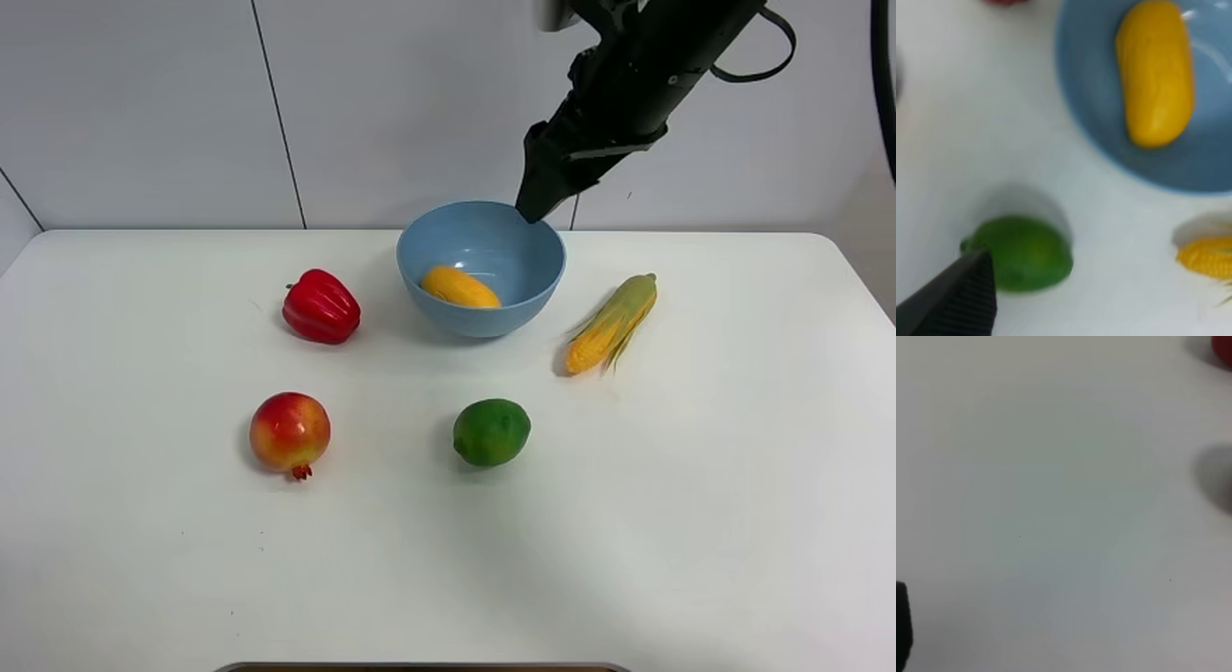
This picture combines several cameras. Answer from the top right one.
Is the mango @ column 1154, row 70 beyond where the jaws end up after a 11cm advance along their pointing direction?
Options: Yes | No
Yes
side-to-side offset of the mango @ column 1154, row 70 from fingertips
0.020m right
